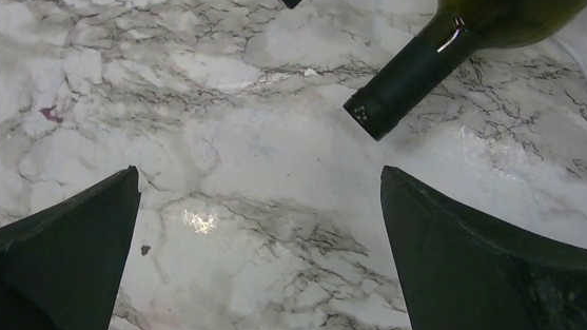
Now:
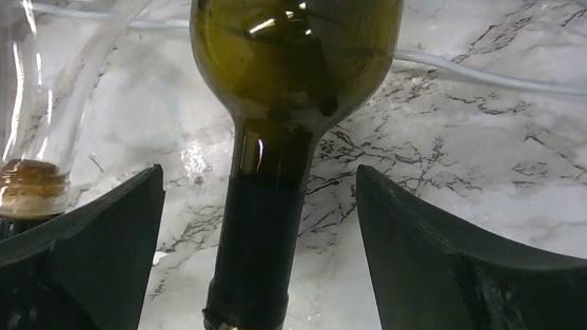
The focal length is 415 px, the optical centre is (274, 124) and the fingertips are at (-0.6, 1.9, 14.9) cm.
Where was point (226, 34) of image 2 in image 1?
out of view
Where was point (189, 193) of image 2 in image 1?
[355, 46]
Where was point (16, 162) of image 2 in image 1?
out of view
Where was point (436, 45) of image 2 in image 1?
[582, 55]
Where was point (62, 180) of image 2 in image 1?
out of view
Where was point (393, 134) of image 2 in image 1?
[511, 91]
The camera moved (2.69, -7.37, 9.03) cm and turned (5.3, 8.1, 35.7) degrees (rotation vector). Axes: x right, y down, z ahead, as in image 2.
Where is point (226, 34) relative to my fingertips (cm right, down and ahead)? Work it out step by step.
Same point in image 1: out of view, so can't triangulate
Estimated depth ~ 12.9 cm
Right of the camera = (x - centre x) * depth / focal length = (226 - 274) * 12.9 / 415 = -1.5 cm
Down from the camera = (y - centre y) * depth / focal length = (34 - 124) * 12.9 / 415 = -2.8 cm
Offset = (right, down, depth) - fingertips = (-1.5, -2.8, 12.9) - (-0.6, 1.9, 14.9) = (-0.9, -4.7, -2.0) cm
Between the fingers? no
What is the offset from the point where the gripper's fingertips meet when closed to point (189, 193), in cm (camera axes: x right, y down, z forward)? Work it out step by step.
Same point in image 1: (355, 46)
Lens distortion: small
With the camera's turn undone = (355, 46) rotated by (-5.3, -8.1, -35.7) degrees = (251, 69)
Parallax in y = 69 - 193 = -124 px
Pixels from centre = 69 - 124 = -55 px
Depth = (focal length * move down - pixels from centre * move ahead) / parallax = (415 * (-7.37) - (-55) * 9.03) / (-124) = (-3058.55 - (-496.65)) / (-124) = -2561.9 / (-124) = 20.7 cm
Right of the camera = (x - centre x) * depth / focal length = (189 - 274) * 20.7 / 415 = -4.2 cm
Down from the camera = (y - centre y) * depth / focal length = (193 - 124) * 20.7 / 415 = 3.4 cm
Offset = (right, down, depth) - fingertips = (-4.2, 3.4, 20.7) - (-0.6, 1.9, 14.9) = (-3.6, 1.5, 5.8) cm
Between the fingers? no
